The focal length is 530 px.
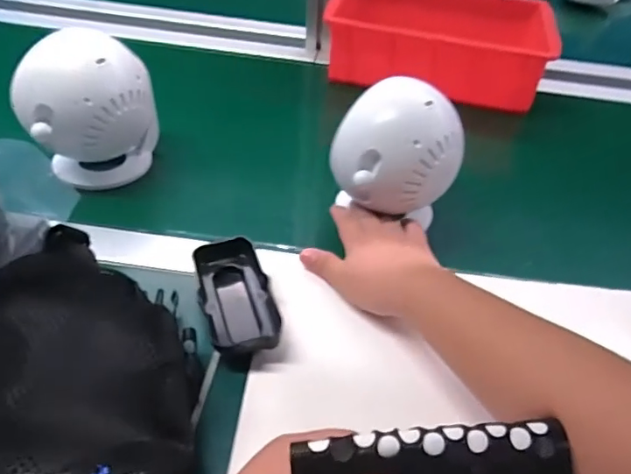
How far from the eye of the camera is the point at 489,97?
0.688 meters

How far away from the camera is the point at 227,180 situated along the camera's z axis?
35.50 inches

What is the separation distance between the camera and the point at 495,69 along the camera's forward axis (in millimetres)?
670

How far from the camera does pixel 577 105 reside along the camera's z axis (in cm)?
90.1

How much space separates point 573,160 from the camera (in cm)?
90.7

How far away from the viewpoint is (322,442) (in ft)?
0.803

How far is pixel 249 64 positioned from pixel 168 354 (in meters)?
0.630

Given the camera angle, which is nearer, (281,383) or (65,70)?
(281,383)

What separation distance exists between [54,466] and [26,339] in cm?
7.3

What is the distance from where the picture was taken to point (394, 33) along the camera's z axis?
675 millimetres

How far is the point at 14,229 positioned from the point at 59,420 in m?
0.164

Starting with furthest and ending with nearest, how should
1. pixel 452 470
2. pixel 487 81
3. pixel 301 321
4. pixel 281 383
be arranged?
pixel 487 81 → pixel 301 321 → pixel 281 383 → pixel 452 470

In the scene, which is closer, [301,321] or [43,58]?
[301,321]

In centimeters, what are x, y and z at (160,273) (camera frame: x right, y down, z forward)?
(-12.2, 3.0, 42.4)

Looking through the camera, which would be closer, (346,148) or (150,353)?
(150,353)

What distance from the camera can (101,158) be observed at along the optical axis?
53.2 cm

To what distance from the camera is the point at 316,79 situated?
2.780ft

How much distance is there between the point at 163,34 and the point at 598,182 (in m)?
0.737

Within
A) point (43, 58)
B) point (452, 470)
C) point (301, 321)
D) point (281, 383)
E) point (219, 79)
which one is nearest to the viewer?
point (452, 470)

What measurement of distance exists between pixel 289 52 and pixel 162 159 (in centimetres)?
26.6

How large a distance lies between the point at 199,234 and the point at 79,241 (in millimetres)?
485

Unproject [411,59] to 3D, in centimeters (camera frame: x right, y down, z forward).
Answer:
(12.3, -22.5, 68.8)

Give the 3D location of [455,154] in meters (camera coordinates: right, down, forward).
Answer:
(0.118, -0.069, 0.449)
